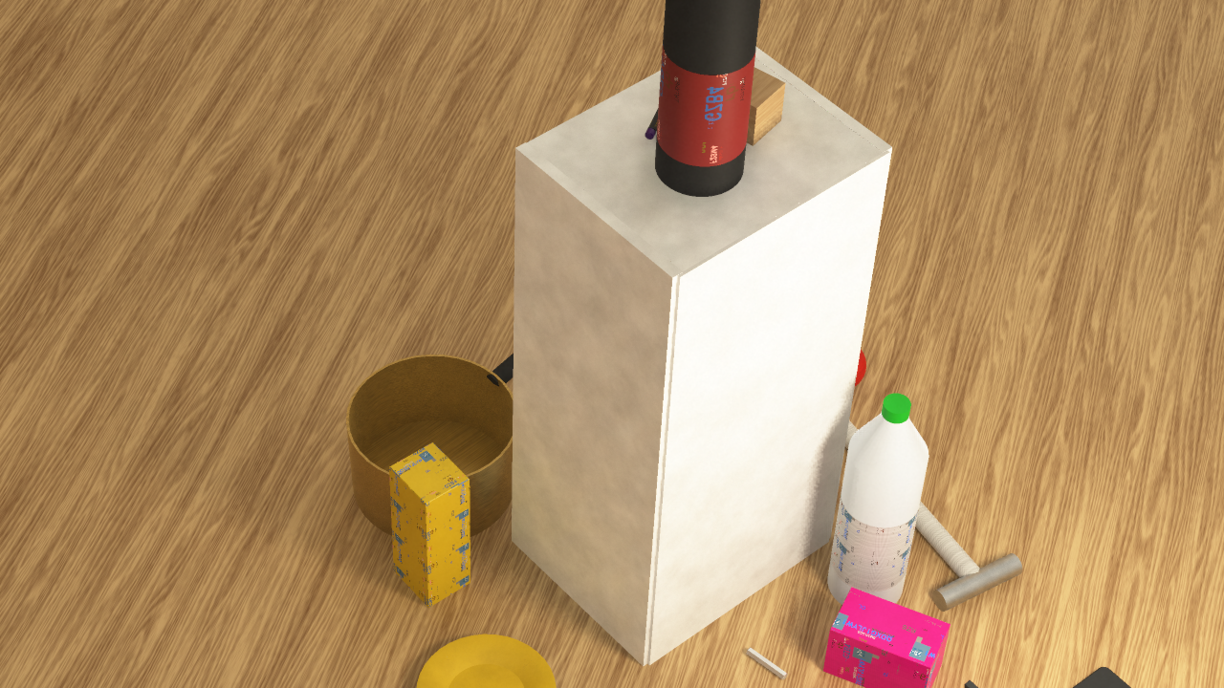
What's the range from the camera to the point at (58, 439), in metres?
Answer:
It's 2.99 m away.
Depth to the bottle at (879, 505), please. (in metres)
Answer:
The camera is 2.72 m from the bottle at (879, 505).
Please tell me the depth of the box at (430, 524) as seen from the camera. (in metres)
Answer:
The box at (430, 524) sits about 2.73 m away.
